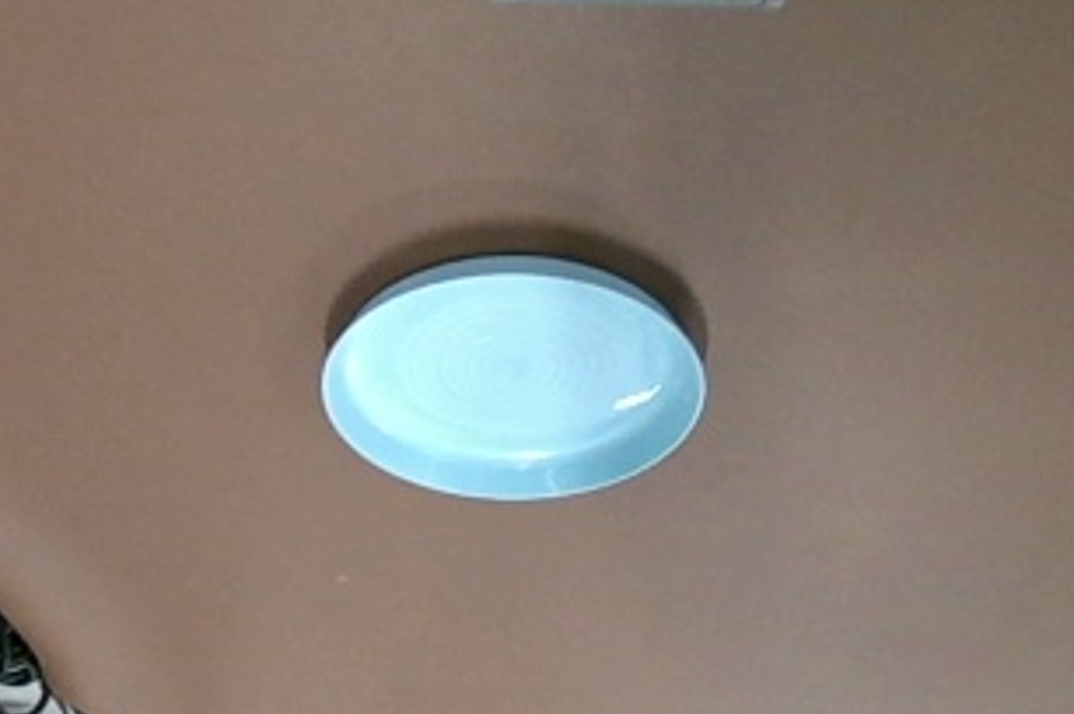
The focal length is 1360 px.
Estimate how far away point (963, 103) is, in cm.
52.1
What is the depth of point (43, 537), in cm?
85.8
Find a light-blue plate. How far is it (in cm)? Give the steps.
Position in the image: (491, 376)
Edge pixels: (323, 378), (704, 378)
Size in the image = 704 - 323 = 381 px
Physical size: about 18.6 cm
Distance = focal length * physical size / size in the image = 1360 * 18.6 / 381 = 66.4 cm
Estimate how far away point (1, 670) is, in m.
1.016
